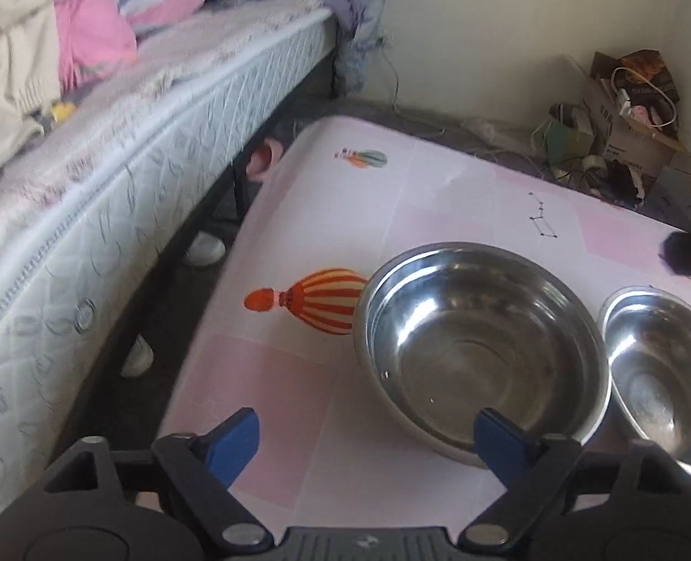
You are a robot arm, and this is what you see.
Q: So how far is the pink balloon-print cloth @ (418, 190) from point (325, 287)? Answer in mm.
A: About 166 mm
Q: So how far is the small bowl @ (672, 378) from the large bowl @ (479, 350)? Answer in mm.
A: About 179 mm
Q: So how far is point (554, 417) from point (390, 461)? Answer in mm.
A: About 106 mm
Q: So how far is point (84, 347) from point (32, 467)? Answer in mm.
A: About 174 mm
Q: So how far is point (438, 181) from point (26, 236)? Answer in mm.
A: About 439 mm
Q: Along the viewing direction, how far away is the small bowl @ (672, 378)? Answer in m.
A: About 0.253 m
